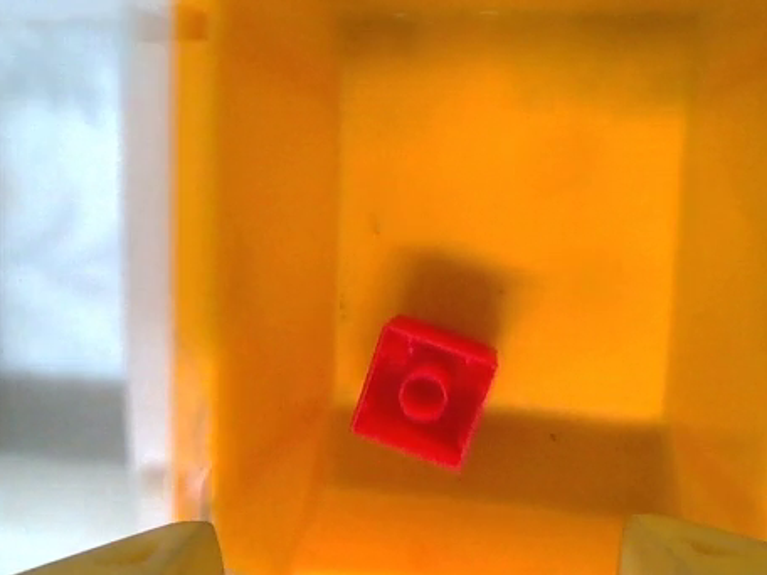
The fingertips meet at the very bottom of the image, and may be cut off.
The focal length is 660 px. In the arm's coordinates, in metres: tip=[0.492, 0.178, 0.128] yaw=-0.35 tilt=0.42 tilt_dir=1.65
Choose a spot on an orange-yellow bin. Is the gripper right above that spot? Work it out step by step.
Orange-yellow bin: at (258, 232)
Going straight down, the gripper lands at: (473, 413)
Error right in the image: about -0.044 m
Error up in the image: about 0.048 m
Image right, in the arm's axes = (cos(yaw), sin(yaw)) = (cos(-0.35), sin(-0.35)) = (0.939, -0.343)
Image up, in the arm's axes = (-sin(yaw), cos(yaw)) = (0.343, 0.939)
Move = error right * image right + error up * image up = -0.044 * (0.939, -0.343) + 0.048 * (0.343, 0.939) = (-0.025, 0.060) m
Target = tip + move = (0.492, 0.178) + (-0.025, 0.060) = (0.467, 0.238) m
Distance to move = sqrt((-0.025)^2 + 0.060^2) = 0.065 m
Lined up (within 0.02 m)? 0.065 >= 0.02, so no
